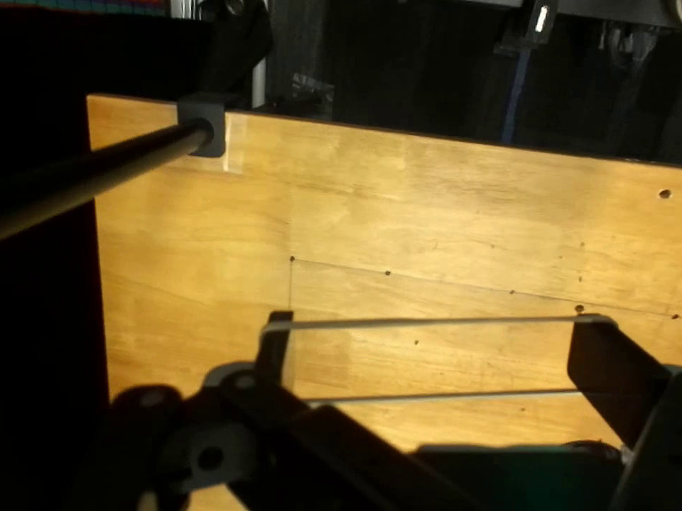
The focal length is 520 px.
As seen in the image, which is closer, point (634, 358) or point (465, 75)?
point (634, 358)

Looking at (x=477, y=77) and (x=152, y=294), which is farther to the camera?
(x=477, y=77)

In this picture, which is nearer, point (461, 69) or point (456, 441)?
point (456, 441)

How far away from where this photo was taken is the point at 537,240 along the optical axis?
0.516 m

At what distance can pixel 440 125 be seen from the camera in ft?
4.453

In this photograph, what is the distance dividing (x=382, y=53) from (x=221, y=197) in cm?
91.5

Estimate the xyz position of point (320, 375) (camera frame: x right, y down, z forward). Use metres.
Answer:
(-0.025, 0.141, 0.607)

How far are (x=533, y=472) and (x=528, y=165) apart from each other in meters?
0.443

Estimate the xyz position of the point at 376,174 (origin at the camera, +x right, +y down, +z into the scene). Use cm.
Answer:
(3.5, -8.0, 51.6)

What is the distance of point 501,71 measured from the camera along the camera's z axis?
1.288 meters

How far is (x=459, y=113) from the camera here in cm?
134.0

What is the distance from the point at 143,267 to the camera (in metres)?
0.597

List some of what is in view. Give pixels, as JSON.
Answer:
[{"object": "rubber band", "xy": [430, 321]}]

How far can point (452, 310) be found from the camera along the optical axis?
55.5cm

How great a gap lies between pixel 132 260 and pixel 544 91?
1.095 metres

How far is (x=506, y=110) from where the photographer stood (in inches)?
51.99

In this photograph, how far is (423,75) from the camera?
4.323 ft

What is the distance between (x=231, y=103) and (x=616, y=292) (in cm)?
43.3
